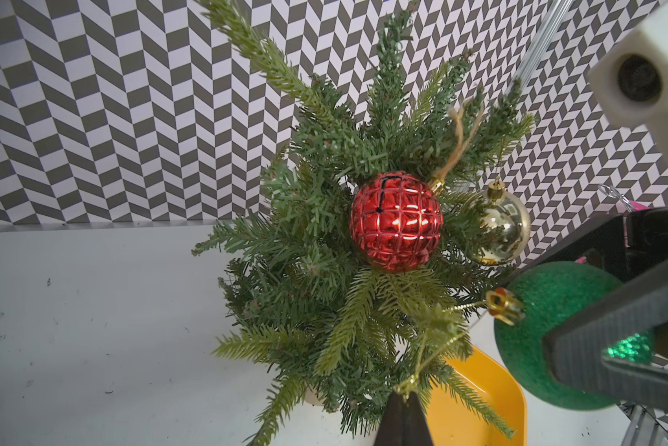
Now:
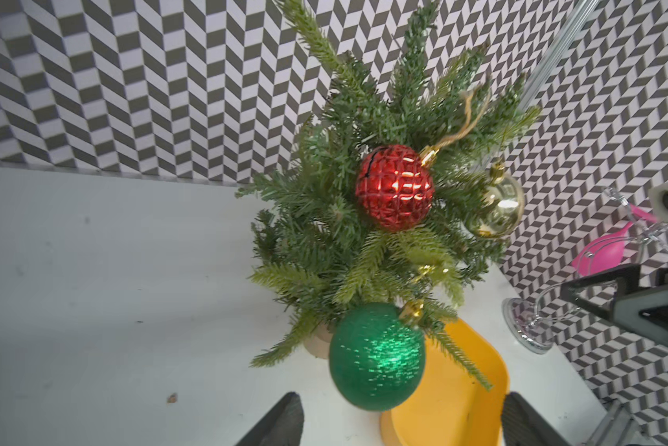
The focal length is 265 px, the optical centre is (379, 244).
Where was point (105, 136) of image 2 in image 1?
[68, 187]
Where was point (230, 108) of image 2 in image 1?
[204, 144]
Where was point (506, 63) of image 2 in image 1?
[486, 71]
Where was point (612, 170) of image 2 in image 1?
[605, 167]
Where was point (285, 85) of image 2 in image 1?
[260, 115]
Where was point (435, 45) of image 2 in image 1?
[412, 59]
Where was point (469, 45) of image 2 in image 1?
[447, 56]
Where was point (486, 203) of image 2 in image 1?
[488, 229]
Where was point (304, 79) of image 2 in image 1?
[279, 107]
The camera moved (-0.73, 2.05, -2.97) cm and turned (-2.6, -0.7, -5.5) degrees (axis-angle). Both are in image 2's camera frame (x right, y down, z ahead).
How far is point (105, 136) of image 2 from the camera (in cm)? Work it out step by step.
In image 1: (68, 187)
Lens distortion: small, but non-square pixels can throw off triangulation
Depth by eye ≈ 42.4 cm
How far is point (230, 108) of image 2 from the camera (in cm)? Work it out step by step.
In image 1: (204, 144)
Lens distortion: small, but non-square pixels can throw off triangulation
Depth by eye ≈ 47.2 cm
